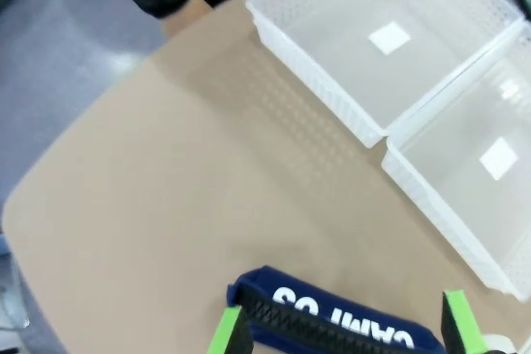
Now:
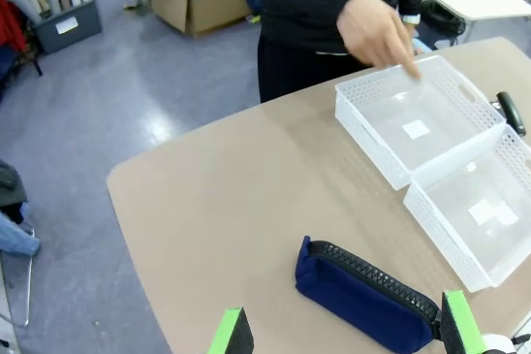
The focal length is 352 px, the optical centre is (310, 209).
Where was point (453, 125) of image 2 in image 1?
[445, 23]
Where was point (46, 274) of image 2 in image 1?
hidden
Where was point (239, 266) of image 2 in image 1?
[164, 312]
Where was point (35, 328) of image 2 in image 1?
[35, 325]
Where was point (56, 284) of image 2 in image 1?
hidden
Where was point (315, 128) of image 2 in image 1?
[233, 69]
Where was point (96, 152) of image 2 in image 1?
[44, 119]
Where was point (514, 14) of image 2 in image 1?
out of view
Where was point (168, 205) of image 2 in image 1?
[63, 242]
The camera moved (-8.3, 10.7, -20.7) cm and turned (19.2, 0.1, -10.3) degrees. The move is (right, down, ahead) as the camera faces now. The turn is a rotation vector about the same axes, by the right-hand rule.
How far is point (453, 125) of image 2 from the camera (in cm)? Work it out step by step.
Same point in image 1: (445, 23)
Lens distortion: too large to triangulate
Depth by eye ≈ 69.2 cm
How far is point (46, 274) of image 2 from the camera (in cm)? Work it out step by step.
Same point in image 1: hidden, so can't triangulate
Depth by eye ≈ 127.4 cm
